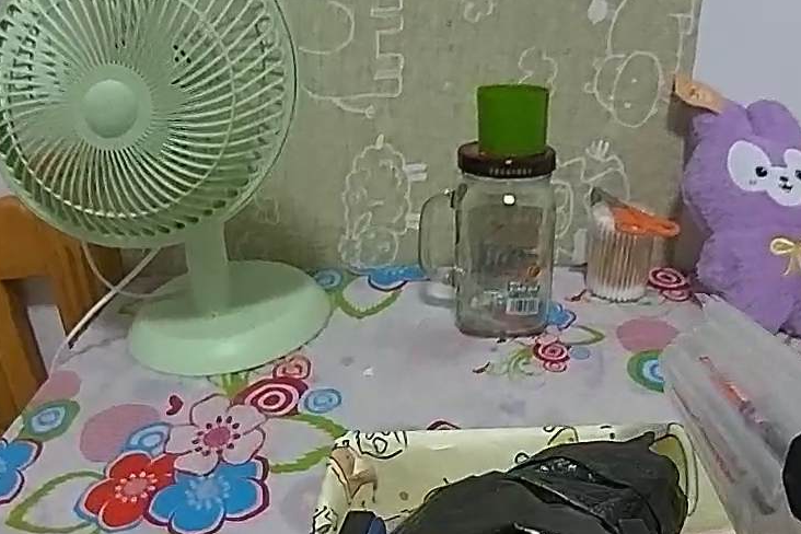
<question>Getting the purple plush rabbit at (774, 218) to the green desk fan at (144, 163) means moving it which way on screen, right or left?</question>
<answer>left</answer>
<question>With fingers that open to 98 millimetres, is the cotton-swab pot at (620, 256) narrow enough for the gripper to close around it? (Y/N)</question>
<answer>Y</answer>
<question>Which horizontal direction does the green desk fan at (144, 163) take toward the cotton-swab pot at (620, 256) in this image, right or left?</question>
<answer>right</answer>
